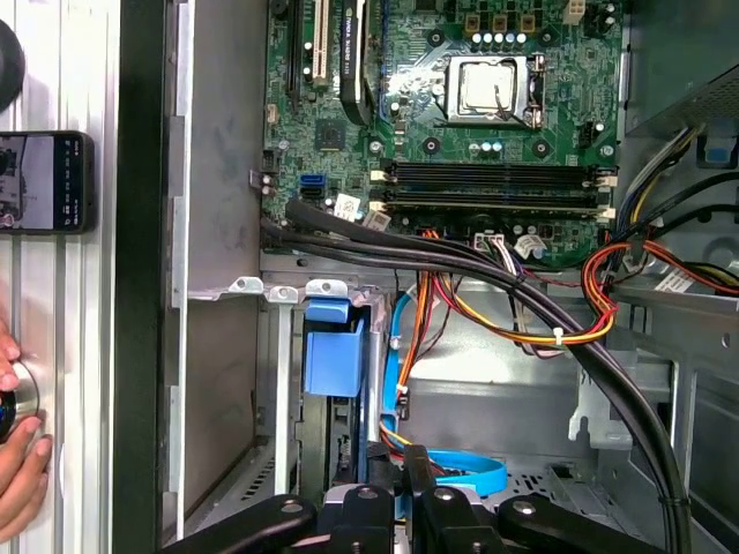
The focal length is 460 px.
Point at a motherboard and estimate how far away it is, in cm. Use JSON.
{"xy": [460, 118], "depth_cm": 31.2}
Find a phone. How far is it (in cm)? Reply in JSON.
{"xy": [47, 166], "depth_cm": 35.1}
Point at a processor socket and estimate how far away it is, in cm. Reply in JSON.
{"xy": [491, 91], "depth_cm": 30.7}
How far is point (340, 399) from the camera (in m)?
0.193
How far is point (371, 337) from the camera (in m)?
0.197
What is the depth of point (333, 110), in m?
0.324
